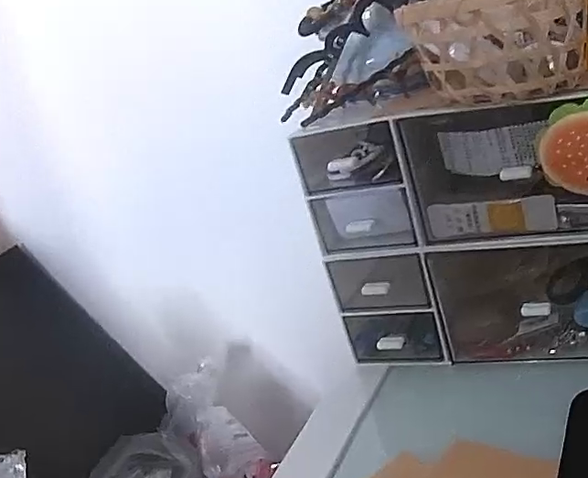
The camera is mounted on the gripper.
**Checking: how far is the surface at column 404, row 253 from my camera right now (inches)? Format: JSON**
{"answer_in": 18.2}

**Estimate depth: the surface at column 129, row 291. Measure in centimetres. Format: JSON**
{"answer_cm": 84.5}

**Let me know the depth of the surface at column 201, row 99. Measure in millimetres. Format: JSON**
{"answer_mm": 672}

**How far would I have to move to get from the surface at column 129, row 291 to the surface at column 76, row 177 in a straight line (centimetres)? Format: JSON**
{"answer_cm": 15.9}

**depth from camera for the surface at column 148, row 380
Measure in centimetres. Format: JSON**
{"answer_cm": 89.0}

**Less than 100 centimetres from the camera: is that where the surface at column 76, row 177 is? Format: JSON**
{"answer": true}

